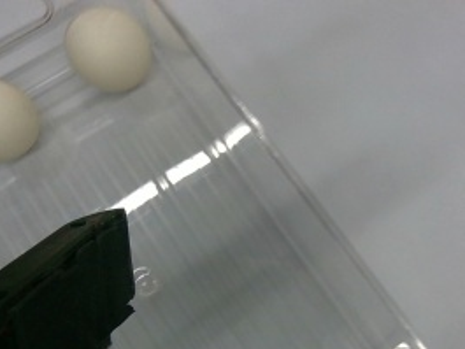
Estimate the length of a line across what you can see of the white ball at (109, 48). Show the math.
True span ≈ 3.8 cm
Edges: (82, 76), (136, 22)
Apparent span = √((136 - 82)² + (76 - 22)²) = 76 px
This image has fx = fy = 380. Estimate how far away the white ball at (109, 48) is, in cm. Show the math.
Depth = focal length × true span / apparent span = 380 × 3.8 / 76 = 19.0 cm
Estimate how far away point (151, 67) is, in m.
0.22
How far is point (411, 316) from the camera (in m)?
0.20
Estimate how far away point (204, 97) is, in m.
0.22
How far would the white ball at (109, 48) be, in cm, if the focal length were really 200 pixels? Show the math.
Depth = focal length × true span / apparent span = 200 × 3.8 / 76 = 10.0 cm
